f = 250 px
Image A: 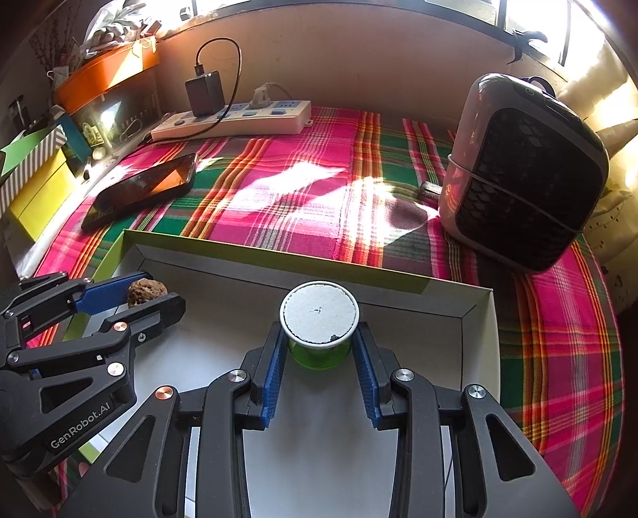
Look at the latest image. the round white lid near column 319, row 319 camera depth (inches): 4
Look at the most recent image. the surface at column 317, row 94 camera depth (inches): 14
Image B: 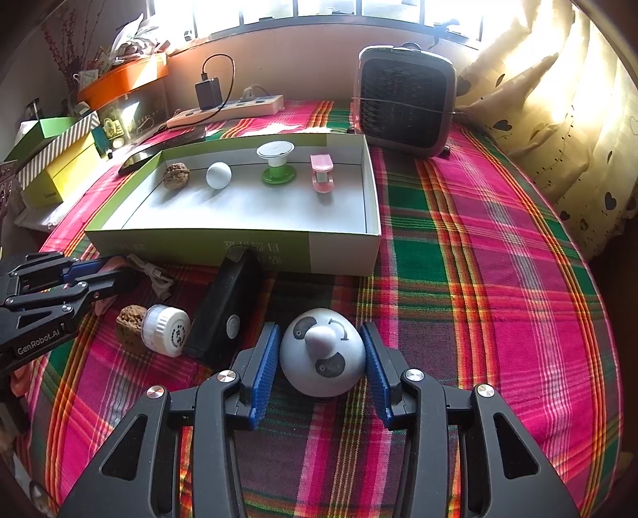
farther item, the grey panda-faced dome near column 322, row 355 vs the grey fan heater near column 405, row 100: grey fan heater
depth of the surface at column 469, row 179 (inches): 9
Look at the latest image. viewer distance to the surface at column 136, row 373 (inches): 4
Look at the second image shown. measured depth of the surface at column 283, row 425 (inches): 4
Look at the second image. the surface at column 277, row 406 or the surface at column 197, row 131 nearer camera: surface at column 277, row 406
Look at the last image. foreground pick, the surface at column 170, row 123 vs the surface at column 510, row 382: surface at column 510, row 382
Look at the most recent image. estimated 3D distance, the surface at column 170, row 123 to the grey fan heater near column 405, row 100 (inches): 19
